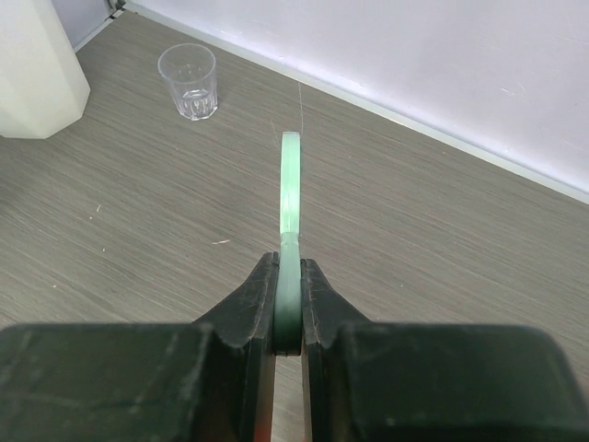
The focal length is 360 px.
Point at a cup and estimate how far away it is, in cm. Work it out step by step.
Pixel: (187, 64)
Endpoints: (185, 43), (189, 118)
Span in the image = √((189 − 185)² + (118 − 43)²) = 75 px
True span ≈ 11.0 cm
Distance = focal length × true span ÷ span in the image = 360 × 11.0 ÷ 75 = 52.8 cm
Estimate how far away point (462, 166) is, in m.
0.58
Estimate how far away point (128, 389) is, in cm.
3.1
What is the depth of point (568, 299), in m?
0.49
